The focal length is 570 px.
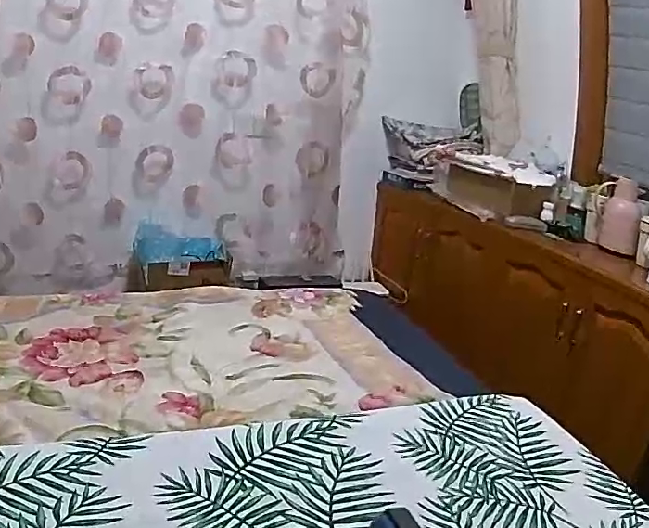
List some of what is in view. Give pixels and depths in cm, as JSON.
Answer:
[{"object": "cardboard box", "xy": [180, 266], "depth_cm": 196.5}, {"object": "floral blanket", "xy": [171, 359], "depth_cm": 114.0}, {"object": "wooden sideboard", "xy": [560, 294], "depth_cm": 161.9}]

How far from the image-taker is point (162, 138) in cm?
204.3

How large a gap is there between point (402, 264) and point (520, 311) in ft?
2.248

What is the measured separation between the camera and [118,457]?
0.382m

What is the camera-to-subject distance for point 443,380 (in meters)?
1.224

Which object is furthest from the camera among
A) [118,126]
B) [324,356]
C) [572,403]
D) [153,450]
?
[118,126]

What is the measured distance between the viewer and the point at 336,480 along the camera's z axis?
40.1 centimetres

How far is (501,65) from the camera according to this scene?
218.5 centimetres

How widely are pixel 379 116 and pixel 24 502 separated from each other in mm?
2291

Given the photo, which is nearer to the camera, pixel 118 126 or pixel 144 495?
pixel 144 495

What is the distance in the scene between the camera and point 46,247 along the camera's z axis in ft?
6.334

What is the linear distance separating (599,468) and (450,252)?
1.642 metres

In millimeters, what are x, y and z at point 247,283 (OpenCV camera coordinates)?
(-291, 73, 2148)

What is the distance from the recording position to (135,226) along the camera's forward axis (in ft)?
6.804

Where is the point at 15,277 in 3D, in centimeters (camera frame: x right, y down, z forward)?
(-112.4, 2.4, 189.5)

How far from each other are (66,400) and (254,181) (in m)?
1.432

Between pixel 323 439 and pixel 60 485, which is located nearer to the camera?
pixel 60 485

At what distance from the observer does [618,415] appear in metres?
1.391
